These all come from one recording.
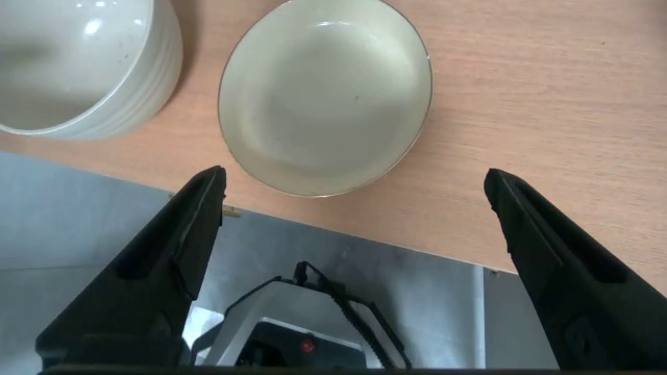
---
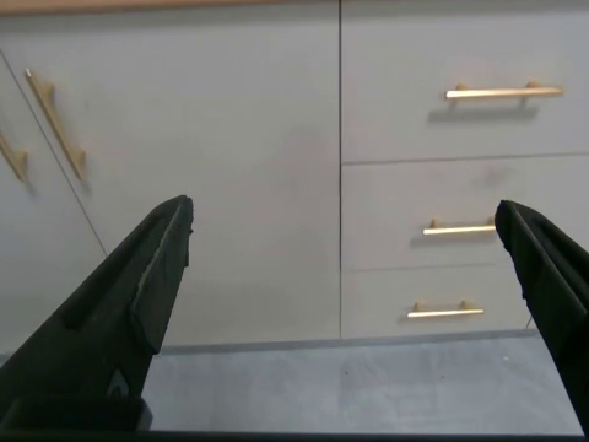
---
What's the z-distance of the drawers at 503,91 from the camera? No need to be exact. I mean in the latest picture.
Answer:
approx. 472 millimetres
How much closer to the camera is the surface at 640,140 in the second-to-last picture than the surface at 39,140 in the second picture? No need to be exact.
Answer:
335 millimetres
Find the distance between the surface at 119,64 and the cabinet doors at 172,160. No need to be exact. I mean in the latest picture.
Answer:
approx. 134 millimetres
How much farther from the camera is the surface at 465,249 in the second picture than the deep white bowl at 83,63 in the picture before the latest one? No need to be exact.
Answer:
372 millimetres
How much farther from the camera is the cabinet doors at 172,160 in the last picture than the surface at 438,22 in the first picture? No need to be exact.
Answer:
308 millimetres
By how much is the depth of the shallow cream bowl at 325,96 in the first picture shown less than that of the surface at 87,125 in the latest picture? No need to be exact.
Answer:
262 millimetres
